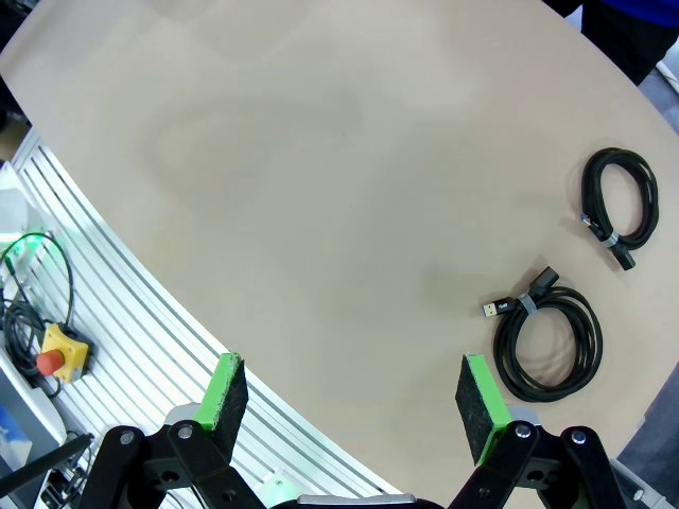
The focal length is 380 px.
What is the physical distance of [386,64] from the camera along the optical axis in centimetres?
39.1

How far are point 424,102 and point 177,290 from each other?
0.34 m

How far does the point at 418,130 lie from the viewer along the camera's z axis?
1.271 ft

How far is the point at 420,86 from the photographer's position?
0.39 meters

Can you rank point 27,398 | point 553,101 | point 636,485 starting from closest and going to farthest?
point 553,101 → point 27,398 → point 636,485

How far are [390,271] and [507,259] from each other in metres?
0.13

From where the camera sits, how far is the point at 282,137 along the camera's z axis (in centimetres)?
39.6

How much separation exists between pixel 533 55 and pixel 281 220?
1.197 feet

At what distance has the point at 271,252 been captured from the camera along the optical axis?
0.40m

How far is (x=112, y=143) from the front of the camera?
0.41m

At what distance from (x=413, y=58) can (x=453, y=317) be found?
0.29 m

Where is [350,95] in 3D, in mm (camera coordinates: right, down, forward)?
(11, -184, 393)

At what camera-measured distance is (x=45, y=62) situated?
42.6 cm

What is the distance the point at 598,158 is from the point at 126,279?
0.69 metres

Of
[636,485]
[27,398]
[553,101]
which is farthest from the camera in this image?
[636,485]

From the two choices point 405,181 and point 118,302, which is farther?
point 118,302

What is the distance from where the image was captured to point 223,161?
400 millimetres

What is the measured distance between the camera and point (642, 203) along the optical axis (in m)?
0.37

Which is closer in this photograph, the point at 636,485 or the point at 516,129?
the point at 516,129

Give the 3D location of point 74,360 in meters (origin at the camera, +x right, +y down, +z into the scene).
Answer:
(-0.439, 0.159, 0.513)

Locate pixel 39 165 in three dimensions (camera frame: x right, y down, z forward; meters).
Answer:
(-0.605, -0.198, 0.583)

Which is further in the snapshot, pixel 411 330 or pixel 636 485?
pixel 636 485

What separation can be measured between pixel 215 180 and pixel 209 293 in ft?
0.41
